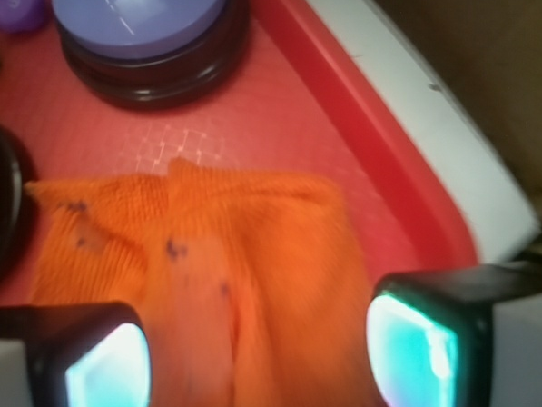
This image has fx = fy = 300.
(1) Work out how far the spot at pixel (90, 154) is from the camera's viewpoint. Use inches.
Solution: 5.0 in.
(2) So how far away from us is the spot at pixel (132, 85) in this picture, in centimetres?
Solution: 12.4 cm.
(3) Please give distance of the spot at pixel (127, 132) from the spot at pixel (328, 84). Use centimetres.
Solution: 9.0 cm.
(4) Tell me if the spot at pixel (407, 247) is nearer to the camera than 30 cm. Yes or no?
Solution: Yes.
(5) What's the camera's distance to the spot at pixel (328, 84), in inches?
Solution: 5.1 in.
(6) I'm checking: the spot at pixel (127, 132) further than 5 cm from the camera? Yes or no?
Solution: Yes.
